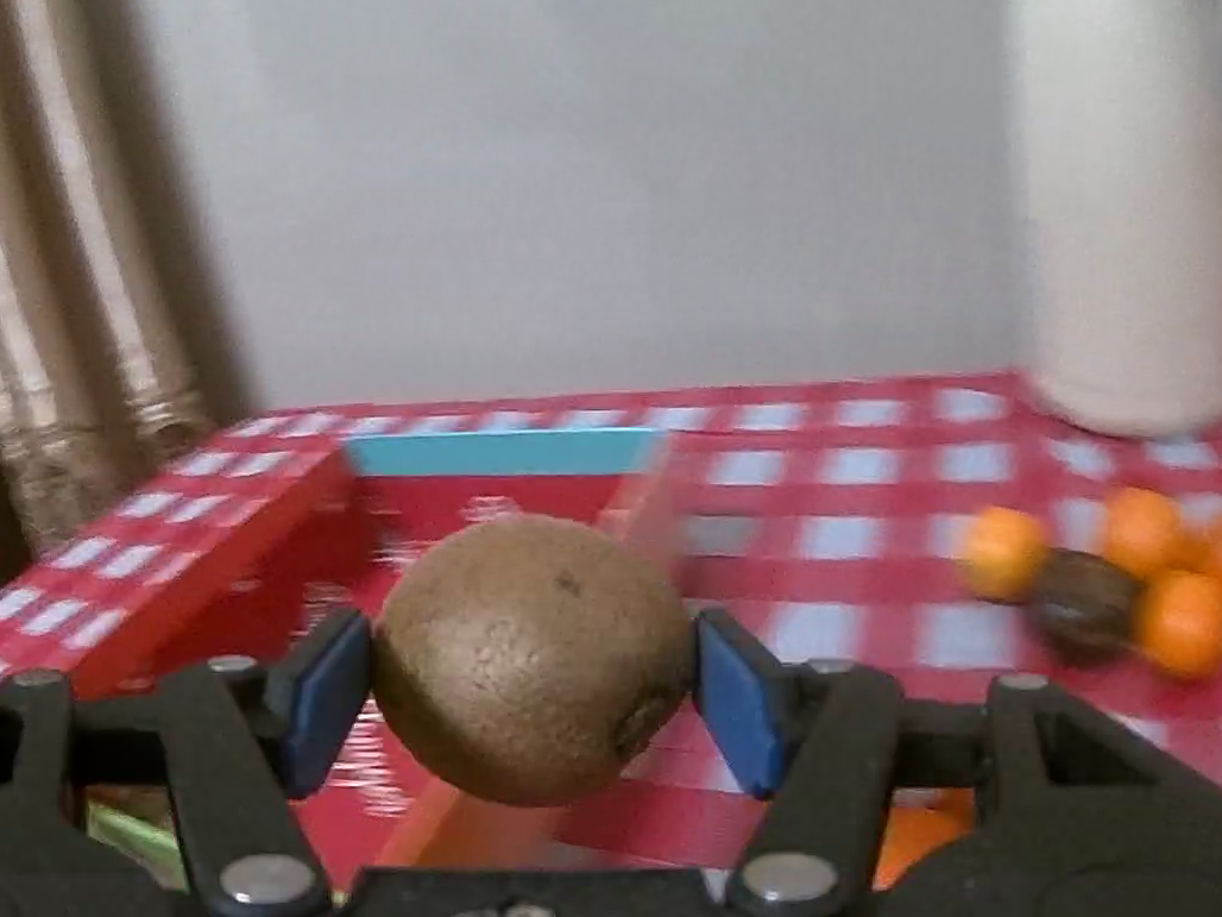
Q: closest to cam between the white thermos jug located at (1138,186) and the brown kiwi located at (530,647)?
A: the brown kiwi
Q: distance from camera to the dark round fruit located at (1078,594)?
A: approximately 23.7 cm
Q: Judging by the image, how wide do you think the brown kiwi located at (530,647) is?
A: approximately 4.4 cm
